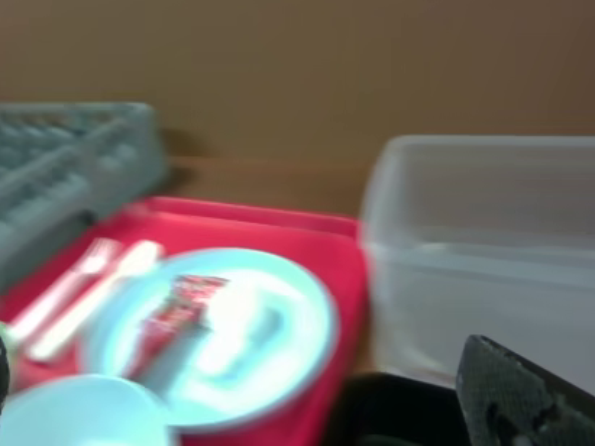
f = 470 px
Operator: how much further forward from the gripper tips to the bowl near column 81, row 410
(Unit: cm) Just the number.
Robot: 12.8
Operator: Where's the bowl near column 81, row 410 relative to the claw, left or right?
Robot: left
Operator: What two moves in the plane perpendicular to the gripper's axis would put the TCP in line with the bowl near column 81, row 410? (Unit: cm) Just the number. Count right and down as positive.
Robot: -9.2, 17.1
